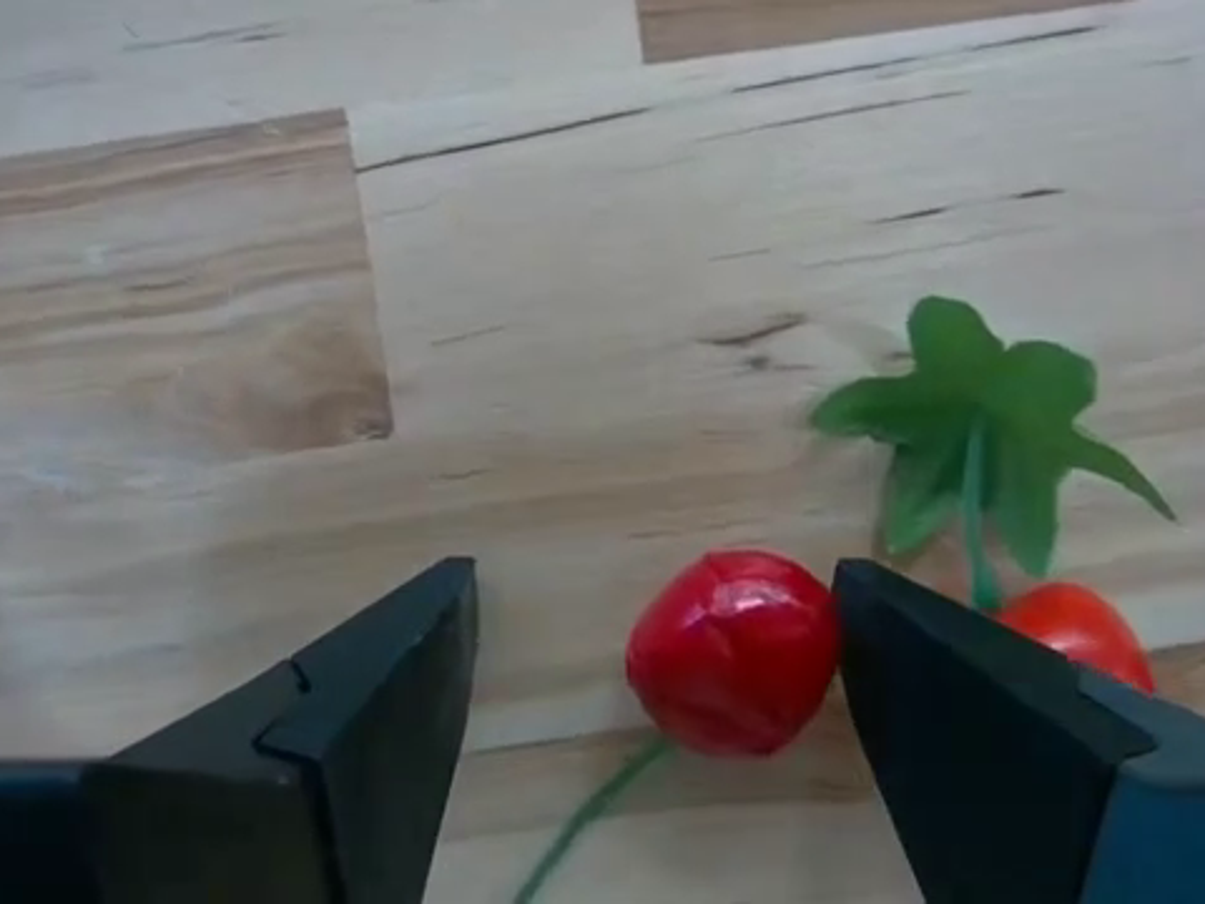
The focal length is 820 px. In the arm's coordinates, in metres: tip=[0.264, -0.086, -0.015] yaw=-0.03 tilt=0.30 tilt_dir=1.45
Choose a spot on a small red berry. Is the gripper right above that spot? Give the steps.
Small red berry: at (734, 656)
Going straight down, the gripper lands at: (671, 600)
Offset right in the picture ≈ 0.005 m
Offset up in the picture ≈ -0.002 m
Picture right, in the arm's axes = (cos(yaw), sin(yaw)) = (cos(-0.03), sin(-0.03)) = (1.000, -0.030)
Picture up, in the arm's axes = (-sin(yaw), cos(yaw)) = (0.030, 1.000)
Move = offset right × picture right + offset up × picture up = 0.005 × (1.000, -0.030) + (-0.002) × (0.030, 1.000) = (0.005, -0.002) m
Target = tip + move = (0.264, -0.086) + (0.005, -0.002) = (0.269, -0.088) m
Distance to move = √(0.005² + (-0.002)²) = 0.005 m
Lined up (within 0.02 m)? 0.005 < 0.02, so yes
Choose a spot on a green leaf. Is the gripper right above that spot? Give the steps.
Green leaf: at (990, 428)
Going straight down, the gripper lands at: (671, 600)
Offset right in the picture ≈ 0.042 m
Offset up in the picture ≈ 0.023 m
Picture right, in the arm's axes = (cos(yaw), sin(yaw)) = (cos(-0.03), sin(-0.03)) = (1.000, -0.030)
Picture up, in the arm's axes = (-sin(yaw), cos(yaw)) = (0.030, 1.000)
Move = offset right × picture right + offset up × picture up = 0.042 × (1.000, -0.030) + 0.023 × (0.030, 1.000) = (0.043, 0.022) m
Target = tip + move = (0.264, -0.086) + (0.043, 0.022) = (0.307, -0.064) m
Distance to move = √(0.043² + 0.022²) = 0.048 m
Lined up (within 0.02 m)? 0.048 ≥ 0.02, so no
